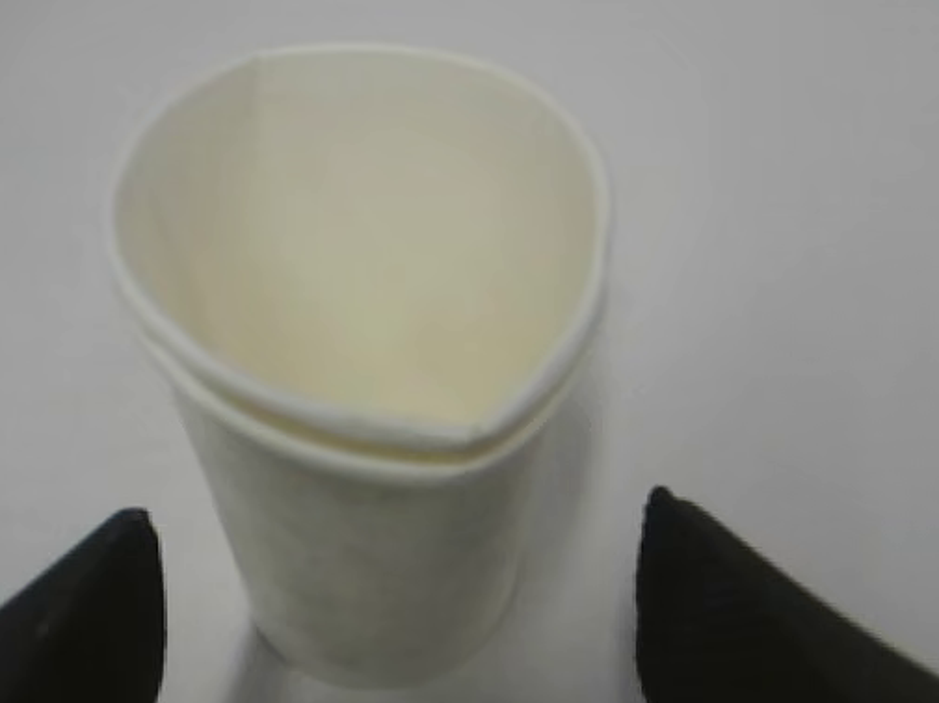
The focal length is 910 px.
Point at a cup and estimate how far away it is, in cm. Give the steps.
Pixel: (361, 227)
Edges: (286, 48), (510, 593)
Size in the image = sqrt((510 - 286)^2 + (593 - 48)^2) = 589 px
Actual size ≈ 10.1 cm
Distance from the camera = focal length * actual size / size in the image = 910 * 10.1 / 589 = 15.6 cm
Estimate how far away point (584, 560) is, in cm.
18.1
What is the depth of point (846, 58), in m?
0.310
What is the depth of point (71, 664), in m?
0.091
